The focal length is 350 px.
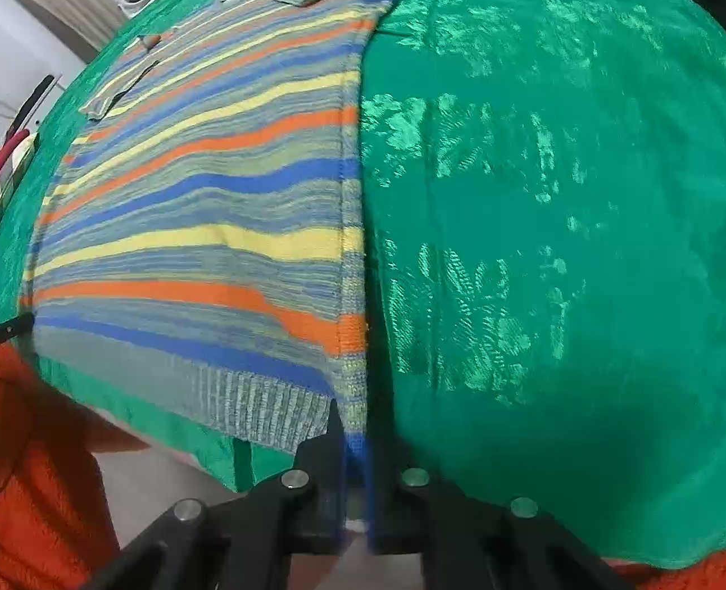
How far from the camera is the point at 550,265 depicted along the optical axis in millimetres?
92

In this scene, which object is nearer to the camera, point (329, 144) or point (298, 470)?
point (298, 470)

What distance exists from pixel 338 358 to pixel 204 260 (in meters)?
0.075

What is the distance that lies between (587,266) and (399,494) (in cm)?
8.2

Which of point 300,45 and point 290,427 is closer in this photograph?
point 290,427

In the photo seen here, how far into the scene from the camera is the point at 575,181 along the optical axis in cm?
9.4

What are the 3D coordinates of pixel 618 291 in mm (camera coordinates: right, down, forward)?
(75, -3, 81)

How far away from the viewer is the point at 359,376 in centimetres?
9.6

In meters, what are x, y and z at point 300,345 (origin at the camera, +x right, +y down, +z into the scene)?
(-0.020, 0.016, 0.108)

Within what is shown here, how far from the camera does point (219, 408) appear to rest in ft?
0.391

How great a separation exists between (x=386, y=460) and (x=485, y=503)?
0.028 metres

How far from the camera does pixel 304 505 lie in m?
0.067

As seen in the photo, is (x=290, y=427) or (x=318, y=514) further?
(x=290, y=427)

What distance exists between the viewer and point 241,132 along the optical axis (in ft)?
0.484

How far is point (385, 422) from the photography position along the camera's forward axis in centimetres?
10.0

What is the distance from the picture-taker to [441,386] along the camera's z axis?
9.9 cm

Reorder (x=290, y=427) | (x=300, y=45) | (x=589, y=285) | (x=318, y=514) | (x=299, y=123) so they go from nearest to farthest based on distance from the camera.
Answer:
(x=318, y=514)
(x=589, y=285)
(x=290, y=427)
(x=299, y=123)
(x=300, y=45)

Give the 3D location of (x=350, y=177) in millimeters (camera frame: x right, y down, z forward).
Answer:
(-4, -40, 115)

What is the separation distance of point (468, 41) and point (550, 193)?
0.094m

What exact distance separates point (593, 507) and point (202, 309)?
0.158 meters

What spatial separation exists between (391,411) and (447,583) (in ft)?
0.202

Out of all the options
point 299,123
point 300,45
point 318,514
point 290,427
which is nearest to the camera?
point 318,514

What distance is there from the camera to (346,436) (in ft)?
0.297
